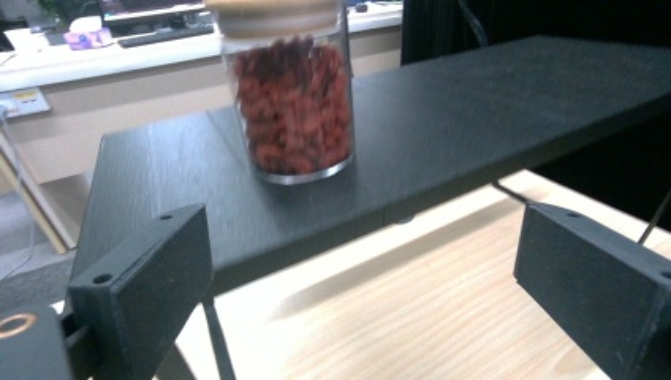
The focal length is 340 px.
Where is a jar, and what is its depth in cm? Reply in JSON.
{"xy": [285, 53], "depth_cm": 15.7}
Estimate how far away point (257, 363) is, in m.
0.33
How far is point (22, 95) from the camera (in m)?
1.16
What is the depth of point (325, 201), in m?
0.17
